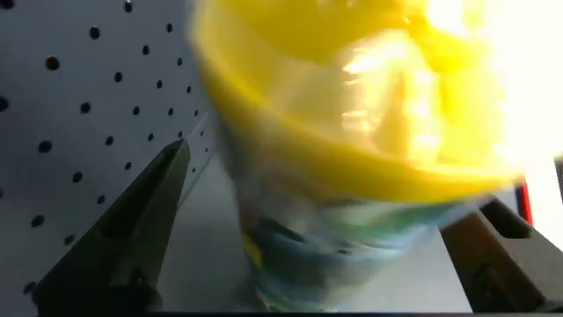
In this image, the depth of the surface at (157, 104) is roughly 7.9 inches.
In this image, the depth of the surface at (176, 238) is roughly 9.6 inches.
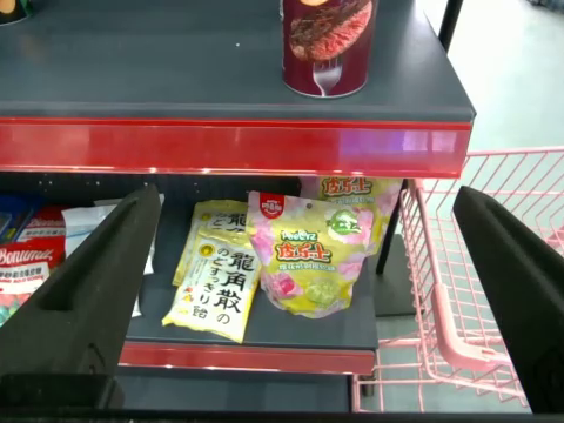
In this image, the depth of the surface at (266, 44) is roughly 13.8 inches.
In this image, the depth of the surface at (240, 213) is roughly 28.9 inches.
